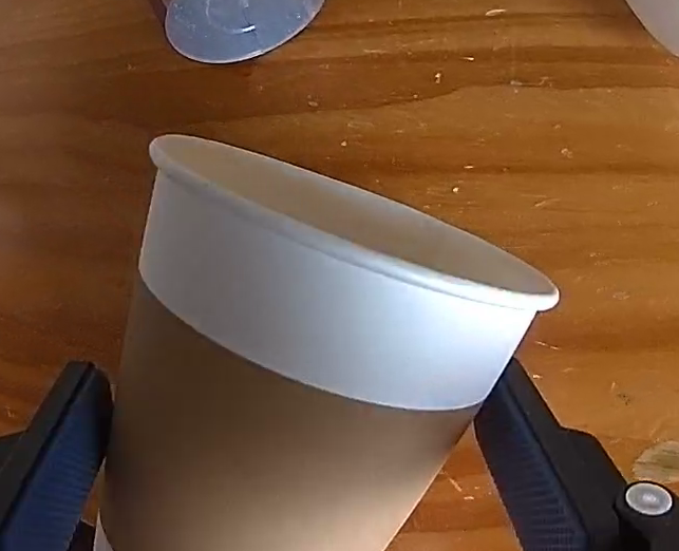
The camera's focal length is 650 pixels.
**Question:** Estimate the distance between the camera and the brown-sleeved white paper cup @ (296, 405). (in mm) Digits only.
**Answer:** 81

